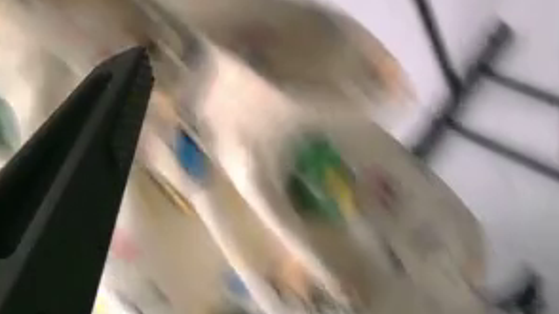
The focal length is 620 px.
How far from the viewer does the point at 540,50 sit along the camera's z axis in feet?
4.111

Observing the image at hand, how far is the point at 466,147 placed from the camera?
1217 millimetres

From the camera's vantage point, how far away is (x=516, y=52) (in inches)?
50.31

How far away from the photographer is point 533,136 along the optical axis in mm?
1167

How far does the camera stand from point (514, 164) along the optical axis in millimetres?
1157

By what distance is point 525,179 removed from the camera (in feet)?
3.723

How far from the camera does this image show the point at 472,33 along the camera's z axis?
135.1 centimetres
